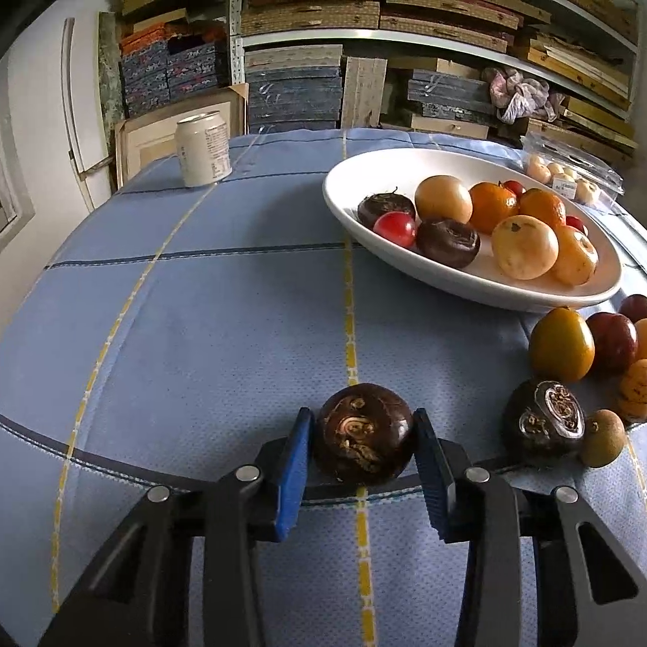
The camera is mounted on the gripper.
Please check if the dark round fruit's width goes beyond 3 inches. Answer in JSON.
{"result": false}
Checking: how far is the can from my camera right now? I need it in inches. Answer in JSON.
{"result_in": 10.2}
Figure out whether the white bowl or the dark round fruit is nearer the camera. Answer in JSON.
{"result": "dark round fruit"}
